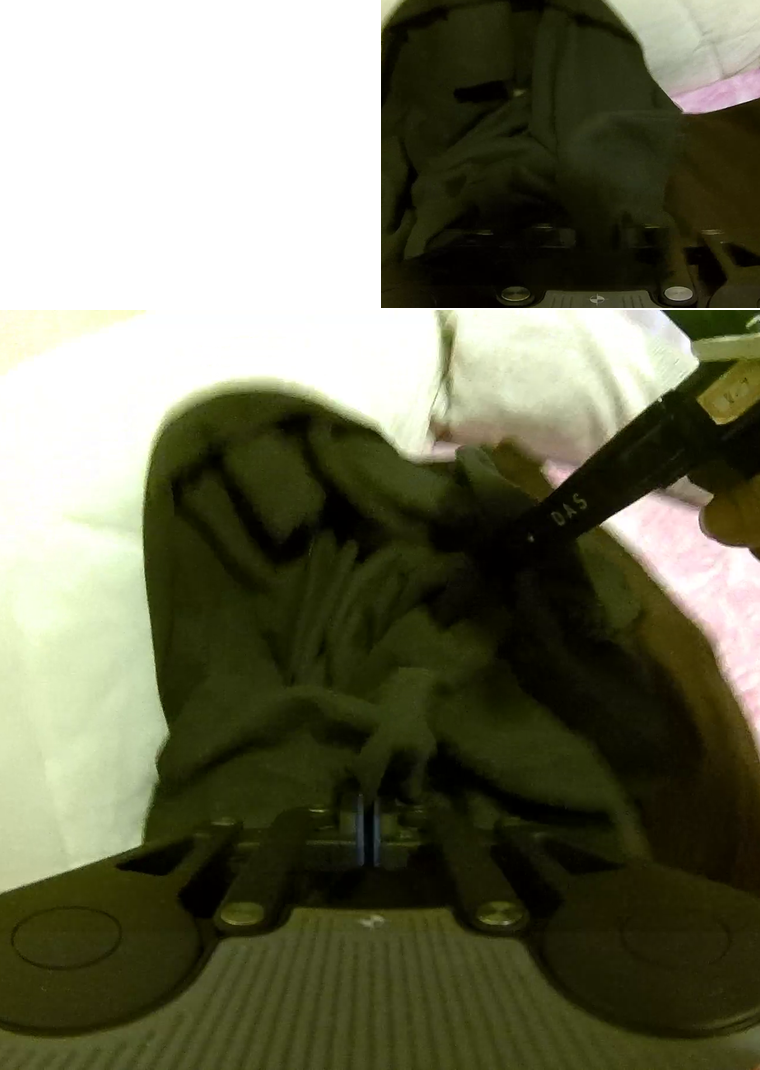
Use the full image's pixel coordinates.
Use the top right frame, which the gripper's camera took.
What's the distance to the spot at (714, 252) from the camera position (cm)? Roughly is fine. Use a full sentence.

The estimated depth of the spot at (714, 252) from the camera is 6 cm.

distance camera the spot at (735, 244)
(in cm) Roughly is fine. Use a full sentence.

Relative to the camera, the spot at (735, 244) sits at a depth of 7 cm.

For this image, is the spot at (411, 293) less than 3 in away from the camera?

Yes

